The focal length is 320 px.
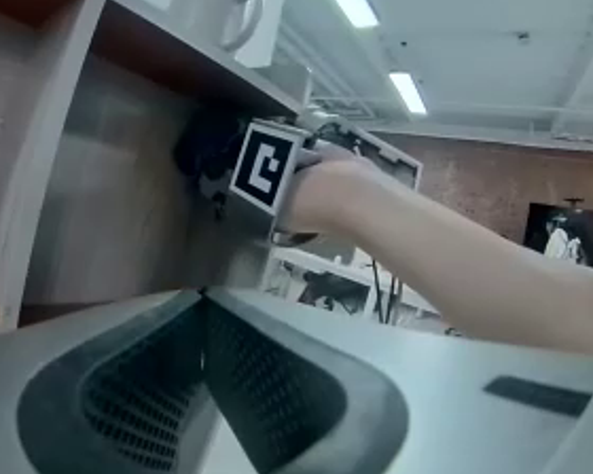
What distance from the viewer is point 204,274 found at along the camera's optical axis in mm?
414

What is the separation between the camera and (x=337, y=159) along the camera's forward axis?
9.45 inches

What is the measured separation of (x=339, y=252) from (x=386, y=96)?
8.840 feet

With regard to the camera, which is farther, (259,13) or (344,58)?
(344,58)

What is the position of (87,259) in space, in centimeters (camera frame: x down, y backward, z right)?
(3.7, -30.9, -22.0)

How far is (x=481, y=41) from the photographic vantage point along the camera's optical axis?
2509 millimetres

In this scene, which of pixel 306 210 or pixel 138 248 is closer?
pixel 306 210

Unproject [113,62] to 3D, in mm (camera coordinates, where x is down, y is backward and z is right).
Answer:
(-167, -246, -178)

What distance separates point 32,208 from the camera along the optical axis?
0.139 m

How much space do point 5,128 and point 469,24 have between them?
10.525 feet

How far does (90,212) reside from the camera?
0.293m

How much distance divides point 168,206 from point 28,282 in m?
0.185

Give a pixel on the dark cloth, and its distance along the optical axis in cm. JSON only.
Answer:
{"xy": [204, 140], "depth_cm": 33.6}

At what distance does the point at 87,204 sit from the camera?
0.944 ft

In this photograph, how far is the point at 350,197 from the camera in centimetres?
20.7

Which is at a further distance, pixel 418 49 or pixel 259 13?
pixel 418 49

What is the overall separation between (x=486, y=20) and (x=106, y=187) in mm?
3103

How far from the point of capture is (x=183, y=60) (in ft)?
0.726
